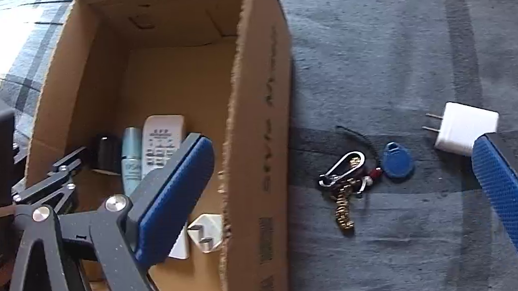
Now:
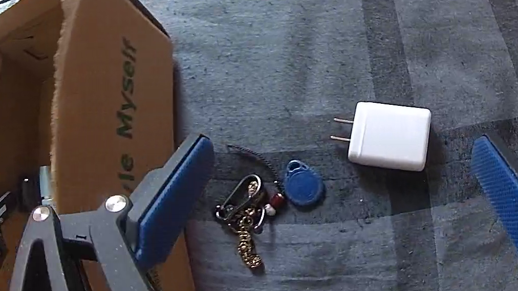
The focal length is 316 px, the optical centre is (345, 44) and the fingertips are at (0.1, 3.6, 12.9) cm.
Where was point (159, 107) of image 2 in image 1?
[285, 87]
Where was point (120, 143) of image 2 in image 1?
[265, 109]
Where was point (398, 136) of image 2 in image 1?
[475, 130]
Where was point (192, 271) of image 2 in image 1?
[287, 233]
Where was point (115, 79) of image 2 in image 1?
[266, 56]
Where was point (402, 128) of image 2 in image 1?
[478, 124]
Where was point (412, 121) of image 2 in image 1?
[486, 121]
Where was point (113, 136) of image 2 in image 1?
[263, 102]
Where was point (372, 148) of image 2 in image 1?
[456, 137]
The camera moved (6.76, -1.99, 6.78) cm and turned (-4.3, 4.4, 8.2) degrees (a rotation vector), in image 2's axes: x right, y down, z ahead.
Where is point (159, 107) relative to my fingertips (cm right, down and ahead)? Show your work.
Same point in image 1: (285, 87)
Lens distortion: too large to triangulate
Depth ≈ 20.0 cm
Right of the camera ≈ -13.6 cm
Down from the camera ≈ 4.6 cm
Offset = (right, down, depth) - fingertips = (-13.6, 4.6, 20.0) - (0.1, 3.6, 12.9) = (-13.7, 1.0, 7.1) cm
Between the fingers? no
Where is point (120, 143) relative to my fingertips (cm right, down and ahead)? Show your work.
Same point in image 1: (265, 109)
Lens distortion: too large to triangulate
Depth ≈ 14.4 cm
Right of the camera ≈ -13.3 cm
Down from the camera ≈ 5.8 cm
Offset = (right, down, depth) - fingertips = (-13.3, 5.8, 14.4) - (0.1, 3.6, 12.9) = (-13.4, 2.2, 1.5) cm
Between the fingers? no
